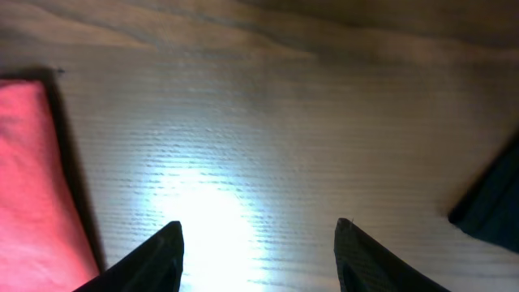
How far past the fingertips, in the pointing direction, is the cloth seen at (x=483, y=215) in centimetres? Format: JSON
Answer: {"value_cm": 8.1}
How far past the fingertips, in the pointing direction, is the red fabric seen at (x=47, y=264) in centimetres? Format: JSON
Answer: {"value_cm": 6.6}
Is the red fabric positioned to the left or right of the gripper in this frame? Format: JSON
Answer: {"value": "left"}
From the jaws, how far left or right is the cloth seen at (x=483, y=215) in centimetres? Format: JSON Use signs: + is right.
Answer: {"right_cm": 16.5}
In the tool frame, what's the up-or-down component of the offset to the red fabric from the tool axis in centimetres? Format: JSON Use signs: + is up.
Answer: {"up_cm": -8.9}
